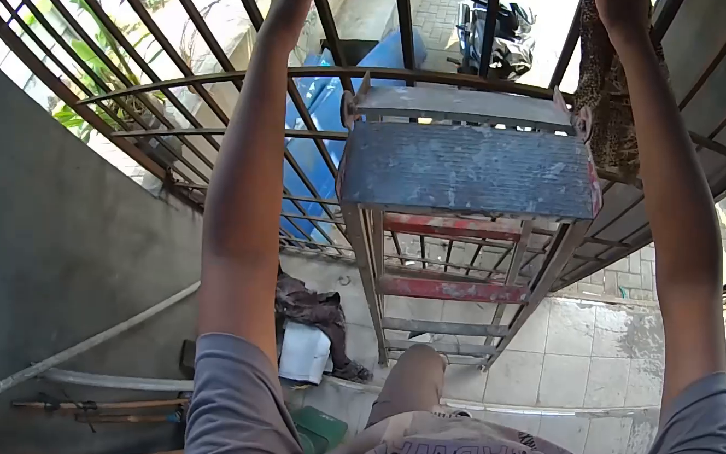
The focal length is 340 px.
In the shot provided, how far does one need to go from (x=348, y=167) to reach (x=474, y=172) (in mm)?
139

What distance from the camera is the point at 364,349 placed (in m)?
1.584

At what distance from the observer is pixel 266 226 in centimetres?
33.1

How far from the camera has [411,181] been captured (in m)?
0.357

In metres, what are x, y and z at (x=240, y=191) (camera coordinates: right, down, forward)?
(-0.120, -0.034, 0.312)

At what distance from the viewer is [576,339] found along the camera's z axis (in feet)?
4.584

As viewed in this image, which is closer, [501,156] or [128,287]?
[501,156]

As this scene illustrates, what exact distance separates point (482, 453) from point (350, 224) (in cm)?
29.0

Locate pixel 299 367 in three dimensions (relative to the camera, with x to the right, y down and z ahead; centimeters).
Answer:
(-29.8, 64.0, 142.9)

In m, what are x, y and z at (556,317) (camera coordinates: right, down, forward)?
(0.983, 0.469, 1.479)

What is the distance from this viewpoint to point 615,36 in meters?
0.225

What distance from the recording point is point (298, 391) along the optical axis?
4.653 ft

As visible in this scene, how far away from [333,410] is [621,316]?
158.0 centimetres

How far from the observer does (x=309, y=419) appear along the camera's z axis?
126.2 centimetres

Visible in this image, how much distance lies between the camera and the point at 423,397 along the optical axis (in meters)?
0.680

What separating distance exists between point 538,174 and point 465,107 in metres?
0.126

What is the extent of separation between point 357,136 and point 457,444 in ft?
1.142

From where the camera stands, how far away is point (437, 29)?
8.852 feet

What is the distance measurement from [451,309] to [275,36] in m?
1.555
